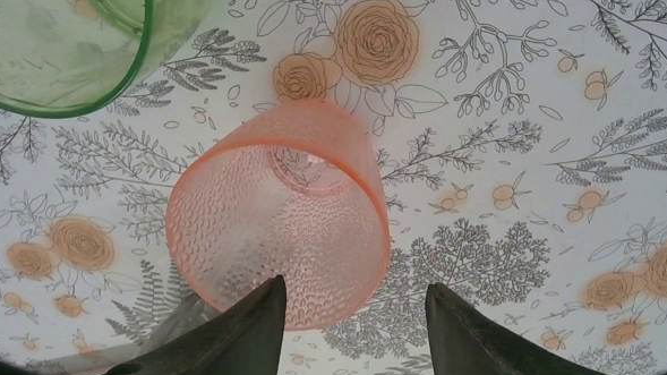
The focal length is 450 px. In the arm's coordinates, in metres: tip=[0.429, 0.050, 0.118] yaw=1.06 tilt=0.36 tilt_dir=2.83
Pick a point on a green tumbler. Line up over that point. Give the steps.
Green tumbler: pixel (75, 31)
Going straight down, the gripper lands at: (360, 251)
Gap right in the picture ≈ -0.143 m
Gap up in the picture ≈ 0.070 m
Picture right, in the arm's axes = (cos(yaw), sin(yaw)) = (cos(1.06), sin(1.06)) = (0.489, 0.872)
Picture up, in the arm's axes = (-sin(yaw), cos(yaw)) = (-0.872, 0.489)
Move = gap right × picture right + gap up × picture up = -0.143 × (0.489, 0.872) + 0.070 × (-0.872, 0.489) = (-0.131, -0.090) m
Goal = tip + move = (0.429, 0.050) + (-0.131, -0.090) = (0.298, -0.040) m
Distance to move = √((-0.131)² + (-0.090)²) = 0.159 m
Lined up to begin with (within 0.02 m)? 0.159 ≥ 0.02, so no
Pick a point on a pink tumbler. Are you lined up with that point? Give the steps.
Pink tumbler: pixel (279, 229)
Going straight down, the gripper lands at: (360, 251)
Gap right in the picture ≈ -0.044 m
Gap up in the picture ≈ -0.016 m (as if seen from straight overhead; perspective puts the point's pixel above the landing spot)
Picture right, in the arm's axes = (cos(yaw), sin(yaw)) = (cos(1.06), sin(1.06)) = (0.489, 0.872)
Picture up, in the arm's axes = (-sin(yaw), cos(yaw)) = (-0.872, 0.489)
Move = gap right × picture right + gap up × picture up = -0.044 × (0.489, 0.872) + (-0.016) × (-0.872, 0.489) = (-0.008, -0.046) m
Goal = tip + move = (0.429, 0.050) + (-0.008, -0.046) = (0.421, 0.004) m
Distance to move = √((-0.008)² + (-0.046)²) = 0.047 m
Lined up (within 0.02 m)? 0.047 ≥ 0.02, so no
